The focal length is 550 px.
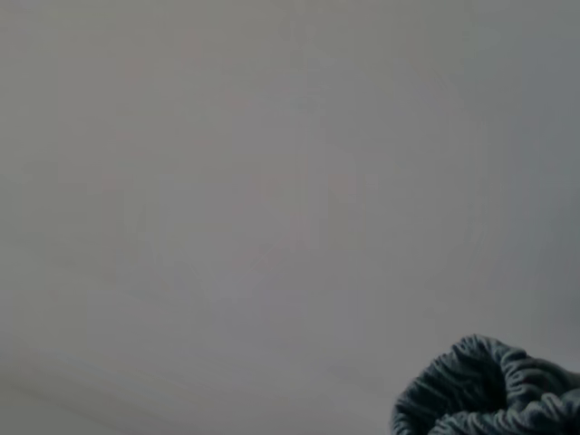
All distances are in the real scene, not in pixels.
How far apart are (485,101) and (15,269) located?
0.584 meters

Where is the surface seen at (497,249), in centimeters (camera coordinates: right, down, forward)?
(12.7, 2.1, 34.6)

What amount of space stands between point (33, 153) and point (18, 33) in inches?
5.17

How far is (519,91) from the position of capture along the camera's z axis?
251 mm

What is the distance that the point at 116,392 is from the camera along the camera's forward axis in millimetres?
947

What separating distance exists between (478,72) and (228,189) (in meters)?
0.197

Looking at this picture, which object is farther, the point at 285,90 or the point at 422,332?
the point at 422,332

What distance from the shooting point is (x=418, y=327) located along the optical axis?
1.510 ft

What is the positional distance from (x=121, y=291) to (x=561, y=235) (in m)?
0.463

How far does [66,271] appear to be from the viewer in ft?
2.021

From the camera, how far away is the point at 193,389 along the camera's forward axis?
0.804 meters

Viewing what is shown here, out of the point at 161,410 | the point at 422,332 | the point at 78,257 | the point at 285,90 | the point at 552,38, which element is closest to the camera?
the point at 552,38

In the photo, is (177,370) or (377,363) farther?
(177,370)

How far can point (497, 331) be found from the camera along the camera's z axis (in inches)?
16.67

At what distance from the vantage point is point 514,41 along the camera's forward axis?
23.3 centimetres

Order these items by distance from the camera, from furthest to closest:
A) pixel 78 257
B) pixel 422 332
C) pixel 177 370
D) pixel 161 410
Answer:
1. pixel 161 410
2. pixel 177 370
3. pixel 78 257
4. pixel 422 332

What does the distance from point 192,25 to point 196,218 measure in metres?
0.188

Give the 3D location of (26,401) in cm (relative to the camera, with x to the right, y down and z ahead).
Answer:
(-51.4, 35.2, 105.7)

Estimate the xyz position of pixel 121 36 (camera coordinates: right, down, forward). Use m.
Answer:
(-0.096, -0.099, 0.304)

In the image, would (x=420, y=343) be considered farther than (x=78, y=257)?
No

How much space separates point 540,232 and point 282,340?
32.5 cm

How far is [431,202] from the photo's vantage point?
33.1 cm

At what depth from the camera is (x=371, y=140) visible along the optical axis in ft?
1.004
